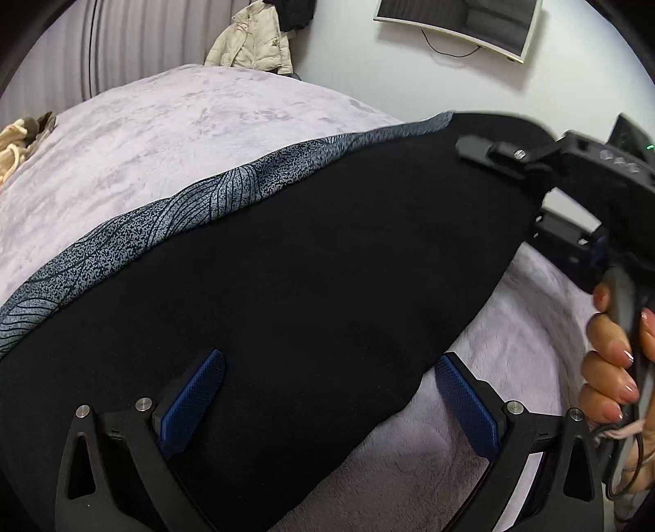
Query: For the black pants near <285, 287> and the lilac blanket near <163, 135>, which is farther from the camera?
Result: The lilac blanket.
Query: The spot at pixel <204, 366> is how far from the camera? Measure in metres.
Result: 0.083 meters.
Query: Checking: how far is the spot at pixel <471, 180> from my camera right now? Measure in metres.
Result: 0.127 meters.
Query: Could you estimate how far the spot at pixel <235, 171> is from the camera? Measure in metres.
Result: 0.144 meters.
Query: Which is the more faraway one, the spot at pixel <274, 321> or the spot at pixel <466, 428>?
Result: The spot at pixel <274, 321>.
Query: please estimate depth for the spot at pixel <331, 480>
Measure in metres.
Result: 0.073 meters.
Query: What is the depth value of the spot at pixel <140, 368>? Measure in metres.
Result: 0.084 meters.
